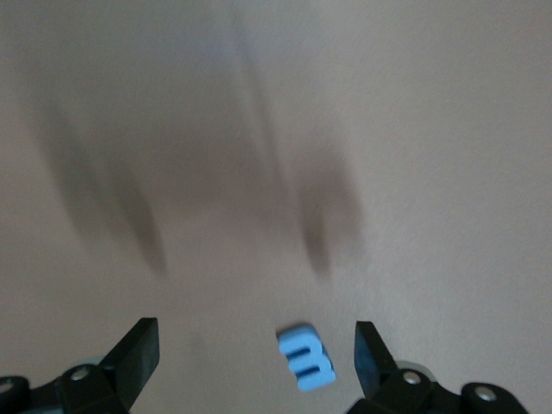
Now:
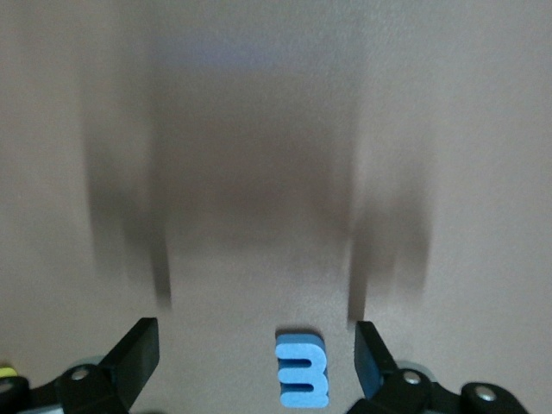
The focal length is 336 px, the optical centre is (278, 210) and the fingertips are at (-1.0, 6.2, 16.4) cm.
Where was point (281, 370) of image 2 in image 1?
[290, 363]
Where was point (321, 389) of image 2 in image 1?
[326, 367]
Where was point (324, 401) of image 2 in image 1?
[332, 376]
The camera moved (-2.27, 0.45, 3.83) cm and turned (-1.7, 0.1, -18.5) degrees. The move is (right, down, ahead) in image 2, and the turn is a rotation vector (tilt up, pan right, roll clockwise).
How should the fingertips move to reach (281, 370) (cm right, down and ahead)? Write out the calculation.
Match in image 1: (290, 363)
Lens distortion: small
With the camera's turn undone = (290, 363) rotated by (1.7, -0.1, 18.5) degrees = (242, 347)
Shift in x = 242 − 281 = -39 px
Pixels from centre = 242 − 278 = -36 px
Depth = (focal length × move right − pixels from centre × move ahead) ÷ shift = (336 × (-2.27) − (-36) × 3.83) ÷ (-39) = (-762.72 − (-137.88)) ÷ (-39) = -624.84 ÷ (-39) = 16.0 cm
Right of the camera = (x − centre x) × depth ÷ focal length = (281 − 278) × 16.0 ÷ 336 = 0.1 cm
Down from the camera = (y − centre y) × depth ÷ focal length = (370 − 210) × 16.0 ÷ 336 = 7.6 cm
Offset = (right, down, depth) − fingertips = (0.1, 7.6, 16.0) − (-1.0, 6.2, 16.4) = (1.1, 1.4, -0.4) cm
Would the fingertips close on that exact spot? maybe
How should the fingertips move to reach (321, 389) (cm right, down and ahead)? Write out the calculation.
Match in image 1: (326, 367)
Lens distortion: small
With the camera's turn undone = (326, 367) rotated by (1.7, -0.1, 18.5) degrees = (275, 362)
Shift in x = 275 − 321 = -46 px
Pixels from centre = 275 − 278 = -3 px
Depth = (focal length × move right − pixels from centre × move ahead) ÷ shift = (336 × (-2.27) − (-3) × 3.83) ÷ (-46) = (-762.72 − (-11.49)) ÷ (-46) = -751.23 ÷ (-46) = 16.3 cm
Right of the camera = (x − centre x) × depth ÷ focal length = (321 − 278) × 16.3 ÷ 336 = 2.1 cm
Down from the camera = (y − centre y) × depth ÷ focal length = (389 − 210) × 16.3 ÷ 336 = 8.7 cm
Offset = (right, down, depth) − fingertips = (2.1, 8.7, 16.3) − (-1.0, 6.2, 16.4) = (3.1, 2.5, -0.1) cm
Would the fingertips close on that exact spot? no
